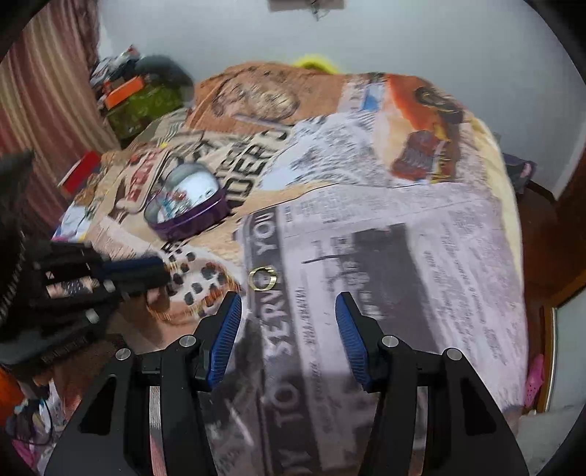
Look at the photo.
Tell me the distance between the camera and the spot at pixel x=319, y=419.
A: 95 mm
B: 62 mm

A

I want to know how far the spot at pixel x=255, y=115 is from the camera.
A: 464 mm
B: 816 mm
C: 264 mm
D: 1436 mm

A

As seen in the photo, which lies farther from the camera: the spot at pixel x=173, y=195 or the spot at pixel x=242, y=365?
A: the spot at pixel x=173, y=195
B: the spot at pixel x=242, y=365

A

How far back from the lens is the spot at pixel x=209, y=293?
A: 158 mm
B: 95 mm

A

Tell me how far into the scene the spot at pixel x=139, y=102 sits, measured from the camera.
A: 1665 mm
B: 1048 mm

B

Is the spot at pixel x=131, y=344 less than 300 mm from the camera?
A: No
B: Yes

B

